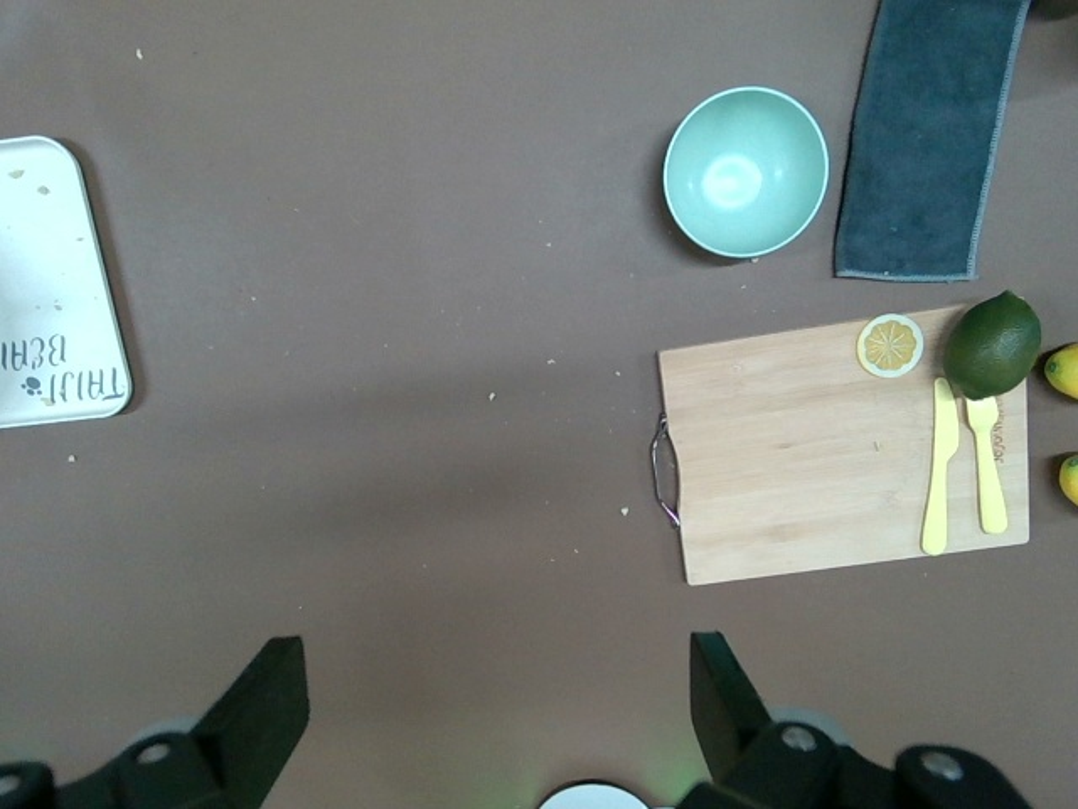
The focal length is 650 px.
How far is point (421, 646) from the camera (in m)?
0.69
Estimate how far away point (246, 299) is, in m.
0.63
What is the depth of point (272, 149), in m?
0.60
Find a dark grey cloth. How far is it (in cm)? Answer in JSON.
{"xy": [940, 58], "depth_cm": 55.0}
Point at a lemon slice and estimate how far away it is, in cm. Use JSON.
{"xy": [893, 341], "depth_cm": 58.8}
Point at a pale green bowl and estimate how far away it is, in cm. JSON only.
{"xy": [747, 155], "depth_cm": 56.7}
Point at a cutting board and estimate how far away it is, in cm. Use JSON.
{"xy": [802, 450], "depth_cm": 61.4}
